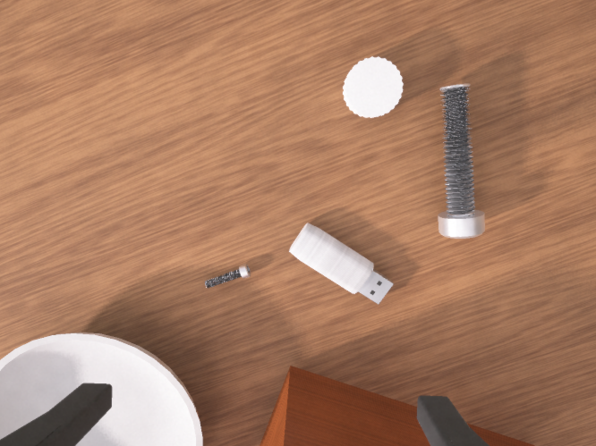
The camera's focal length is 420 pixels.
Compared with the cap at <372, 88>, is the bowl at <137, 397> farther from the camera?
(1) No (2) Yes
(2) Yes
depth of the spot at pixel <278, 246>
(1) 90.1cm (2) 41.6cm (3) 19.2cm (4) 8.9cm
(3) 19.2cm
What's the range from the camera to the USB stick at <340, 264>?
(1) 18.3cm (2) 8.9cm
(1) 18.3cm
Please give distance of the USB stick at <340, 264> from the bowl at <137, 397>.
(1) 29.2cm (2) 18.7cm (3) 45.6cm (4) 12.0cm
(4) 12.0cm
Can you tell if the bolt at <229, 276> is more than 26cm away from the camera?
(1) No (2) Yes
(1) No
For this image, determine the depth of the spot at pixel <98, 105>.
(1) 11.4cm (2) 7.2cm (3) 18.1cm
(3) 18.1cm
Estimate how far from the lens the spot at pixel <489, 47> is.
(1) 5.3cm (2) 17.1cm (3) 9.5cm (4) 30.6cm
(2) 17.1cm
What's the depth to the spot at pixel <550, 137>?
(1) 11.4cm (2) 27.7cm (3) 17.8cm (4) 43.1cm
(3) 17.8cm
